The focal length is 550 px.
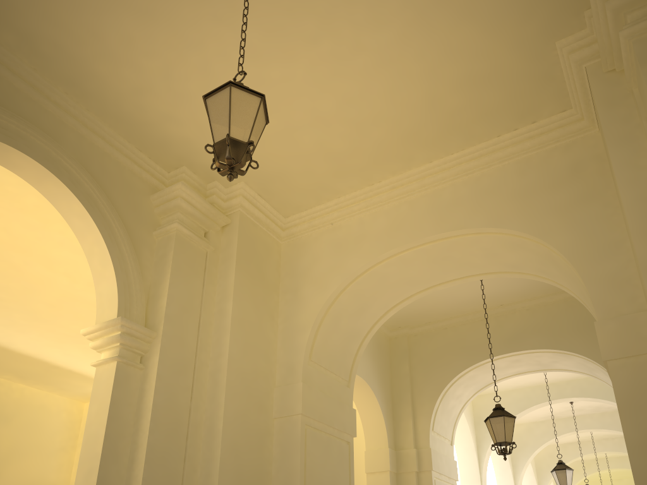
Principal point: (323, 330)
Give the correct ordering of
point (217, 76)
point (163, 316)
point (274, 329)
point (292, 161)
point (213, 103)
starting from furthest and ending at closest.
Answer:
1. point (274, 329)
2. point (292, 161)
3. point (163, 316)
4. point (217, 76)
5. point (213, 103)

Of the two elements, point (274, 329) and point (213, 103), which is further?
point (274, 329)

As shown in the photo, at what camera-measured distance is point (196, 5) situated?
527cm

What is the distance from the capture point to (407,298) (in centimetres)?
846

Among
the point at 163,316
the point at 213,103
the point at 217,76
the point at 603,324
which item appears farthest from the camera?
the point at 163,316

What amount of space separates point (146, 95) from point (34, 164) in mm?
1453

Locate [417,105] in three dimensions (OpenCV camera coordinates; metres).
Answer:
(1.09, -2.59, 6.37)

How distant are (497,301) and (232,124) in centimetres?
812

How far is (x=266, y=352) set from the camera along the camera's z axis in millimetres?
7513

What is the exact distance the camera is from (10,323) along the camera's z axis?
1195cm

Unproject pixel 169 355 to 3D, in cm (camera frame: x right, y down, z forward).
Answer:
(-179, 29, 643)

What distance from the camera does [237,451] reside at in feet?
21.6

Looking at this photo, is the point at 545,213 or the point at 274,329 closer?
the point at 545,213

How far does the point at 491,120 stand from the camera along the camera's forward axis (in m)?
6.57

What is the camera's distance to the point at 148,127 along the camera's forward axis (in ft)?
21.9

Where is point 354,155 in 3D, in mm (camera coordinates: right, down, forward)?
(394, -2252, 7115)

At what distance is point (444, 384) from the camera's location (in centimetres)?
1111

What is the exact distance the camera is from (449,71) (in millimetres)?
5935

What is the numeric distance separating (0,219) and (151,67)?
14.0 ft

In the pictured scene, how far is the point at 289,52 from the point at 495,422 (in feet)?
19.4

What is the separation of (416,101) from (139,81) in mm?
3084

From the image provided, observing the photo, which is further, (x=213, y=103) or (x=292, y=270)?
(x=292, y=270)

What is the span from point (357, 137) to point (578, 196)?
8.72 ft
